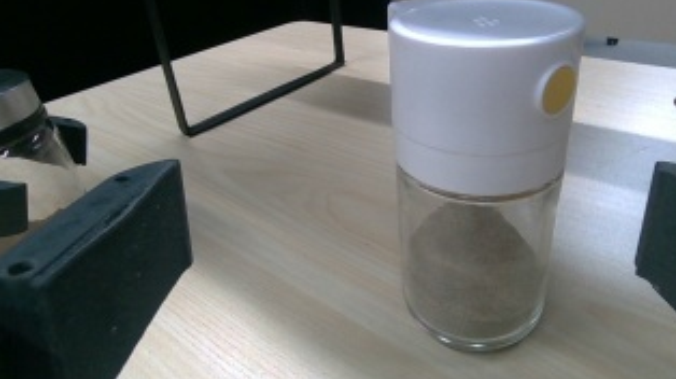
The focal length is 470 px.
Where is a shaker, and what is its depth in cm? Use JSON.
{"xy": [485, 50], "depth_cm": 12.5}
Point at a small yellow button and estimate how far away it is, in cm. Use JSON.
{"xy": [562, 82], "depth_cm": 13.4}
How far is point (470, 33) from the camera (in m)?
0.131
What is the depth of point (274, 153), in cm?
34.5
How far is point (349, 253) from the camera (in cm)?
24.5
